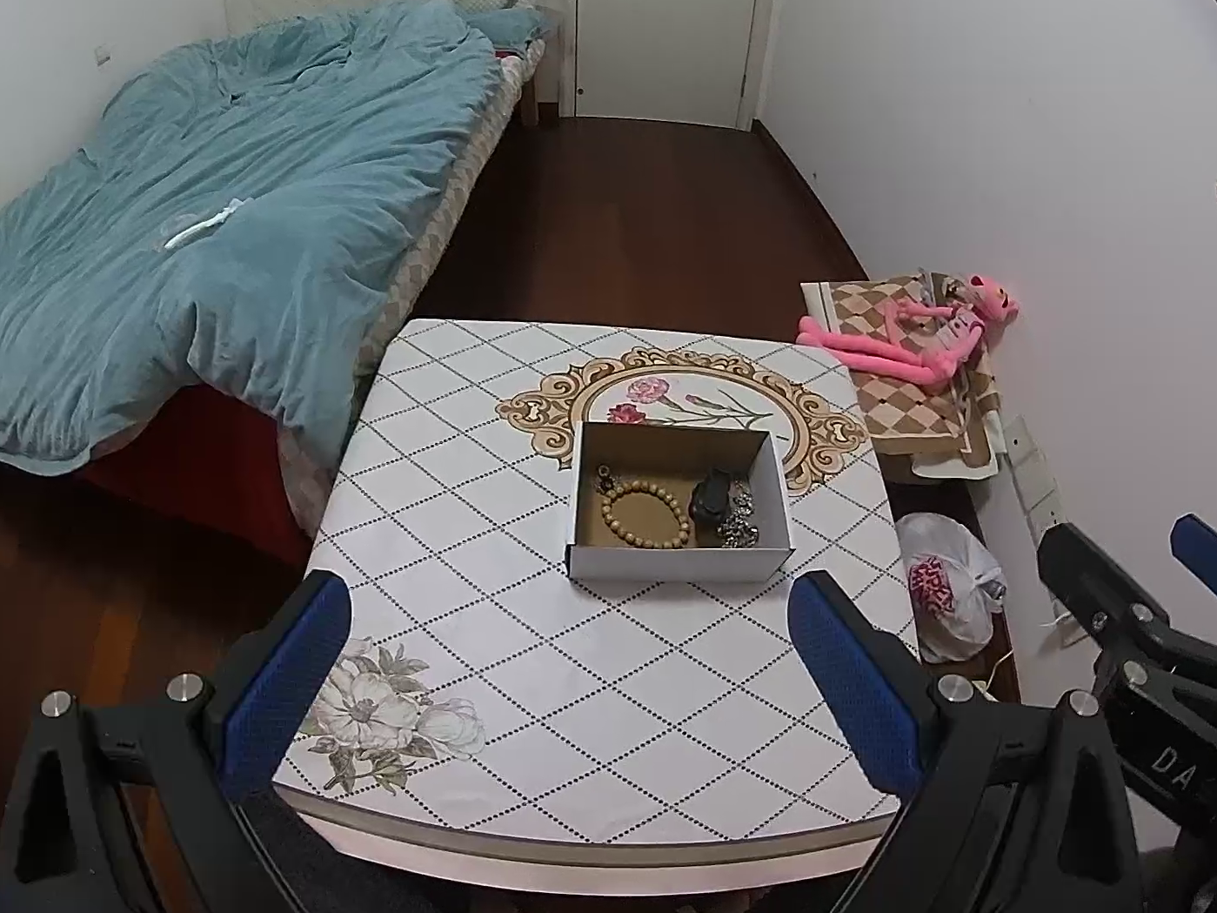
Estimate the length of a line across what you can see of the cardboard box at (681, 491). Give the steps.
True span: about 13.7 cm
Opposite edges: (677, 580), (685, 426)
Span in the image = sqrt((685 - 677)^2 + (580 - 426)^2) = 154 px
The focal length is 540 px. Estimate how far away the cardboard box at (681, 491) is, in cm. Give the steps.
Depth = focal length * true span / span in the image = 540 * 13.7 / 154 = 48.0 cm
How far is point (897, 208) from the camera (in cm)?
116.7
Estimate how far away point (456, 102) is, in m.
0.918
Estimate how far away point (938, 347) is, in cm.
85.0
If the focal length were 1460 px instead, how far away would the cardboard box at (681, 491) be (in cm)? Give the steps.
Depth = focal length * true span / span in the image = 1460 * 13.7 / 154 = 129.9 cm
